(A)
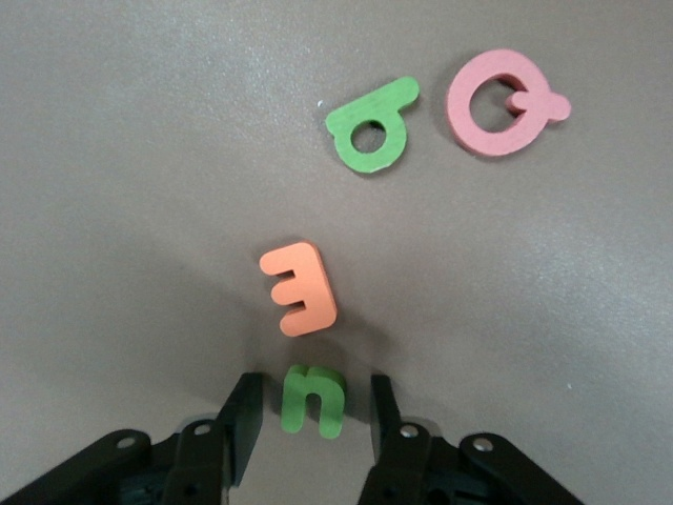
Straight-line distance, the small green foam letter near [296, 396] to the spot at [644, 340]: 5.1 inches.
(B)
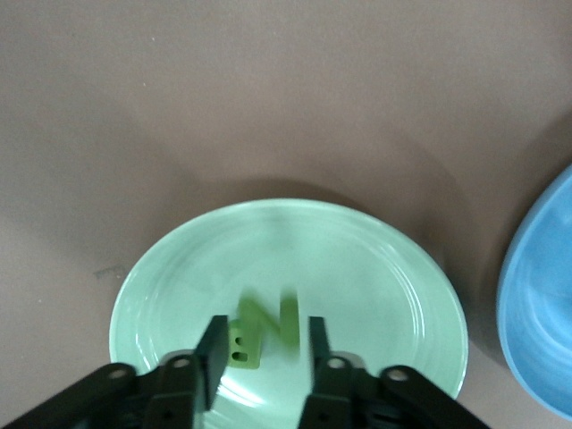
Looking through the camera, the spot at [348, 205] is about 7.4 inches away.
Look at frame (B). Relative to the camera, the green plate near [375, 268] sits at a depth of 7.5 inches.
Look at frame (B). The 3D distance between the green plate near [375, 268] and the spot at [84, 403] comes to 5.7 inches.
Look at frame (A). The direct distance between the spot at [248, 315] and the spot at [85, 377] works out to 2.9 inches.
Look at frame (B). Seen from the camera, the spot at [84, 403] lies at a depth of 3.7 inches.
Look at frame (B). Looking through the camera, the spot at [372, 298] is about 7.9 inches away.
